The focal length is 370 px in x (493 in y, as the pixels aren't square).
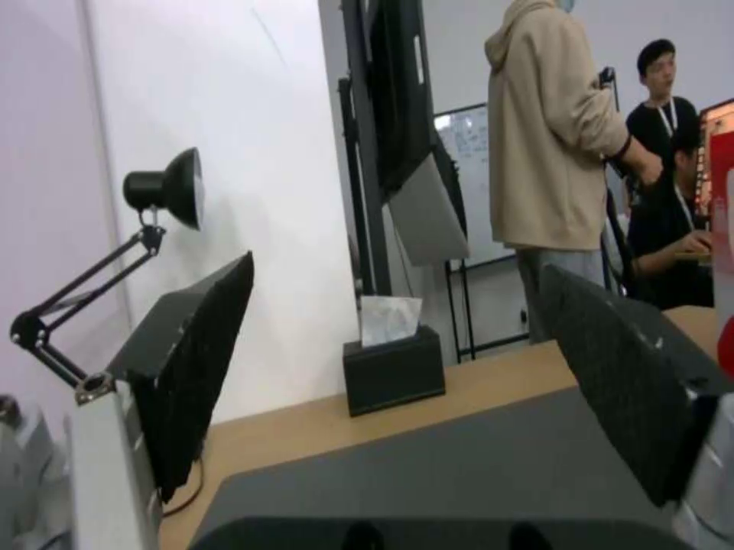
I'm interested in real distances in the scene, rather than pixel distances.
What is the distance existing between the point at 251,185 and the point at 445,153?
4.309 ft

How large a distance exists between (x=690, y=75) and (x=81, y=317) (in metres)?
4.068

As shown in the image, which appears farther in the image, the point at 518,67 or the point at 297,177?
the point at 518,67

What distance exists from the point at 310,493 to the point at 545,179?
3.844ft

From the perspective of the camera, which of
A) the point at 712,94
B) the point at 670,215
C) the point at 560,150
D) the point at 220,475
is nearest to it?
the point at 220,475

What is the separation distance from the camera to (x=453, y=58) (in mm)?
3020

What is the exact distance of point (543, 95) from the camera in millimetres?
1276

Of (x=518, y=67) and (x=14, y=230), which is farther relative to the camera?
(x=518, y=67)

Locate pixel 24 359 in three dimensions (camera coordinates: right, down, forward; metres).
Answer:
(-0.767, 0.141, 0.822)

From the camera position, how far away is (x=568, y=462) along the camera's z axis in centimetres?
47.5

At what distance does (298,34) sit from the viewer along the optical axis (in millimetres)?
880

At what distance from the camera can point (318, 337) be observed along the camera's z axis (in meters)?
0.899

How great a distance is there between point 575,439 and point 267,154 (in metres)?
0.752

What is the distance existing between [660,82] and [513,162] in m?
1.622

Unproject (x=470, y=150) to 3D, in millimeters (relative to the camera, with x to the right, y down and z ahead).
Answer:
(808, -730, 2855)

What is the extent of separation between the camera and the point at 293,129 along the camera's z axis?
0.884m

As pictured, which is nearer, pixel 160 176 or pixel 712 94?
pixel 160 176

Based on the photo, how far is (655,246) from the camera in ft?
6.440

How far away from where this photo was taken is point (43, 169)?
0.825 m

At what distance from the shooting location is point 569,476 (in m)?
0.451

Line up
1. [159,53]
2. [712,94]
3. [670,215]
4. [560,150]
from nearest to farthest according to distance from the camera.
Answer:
[159,53] < [560,150] < [670,215] < [712,94]

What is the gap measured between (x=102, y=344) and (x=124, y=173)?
11.90 inches

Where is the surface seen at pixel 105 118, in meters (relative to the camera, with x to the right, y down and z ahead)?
(-0.610, -0.278, 0.857)
